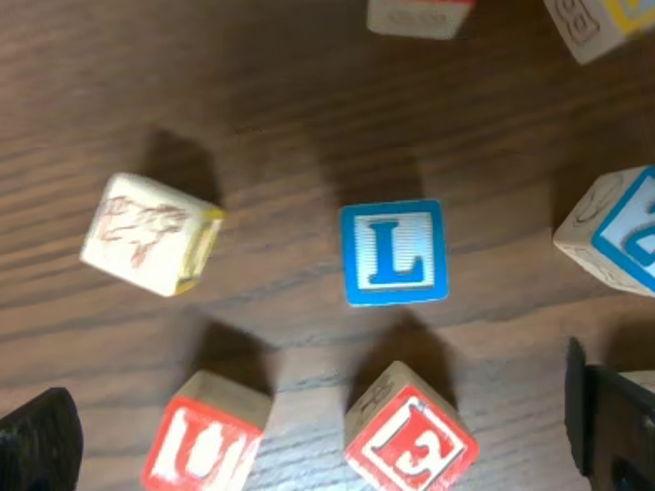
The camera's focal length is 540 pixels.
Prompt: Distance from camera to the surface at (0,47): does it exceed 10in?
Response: No

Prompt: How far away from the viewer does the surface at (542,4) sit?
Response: It's 188mm away.

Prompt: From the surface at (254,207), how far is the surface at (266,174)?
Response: Approximately 13mm.

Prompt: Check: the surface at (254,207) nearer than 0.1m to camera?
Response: No

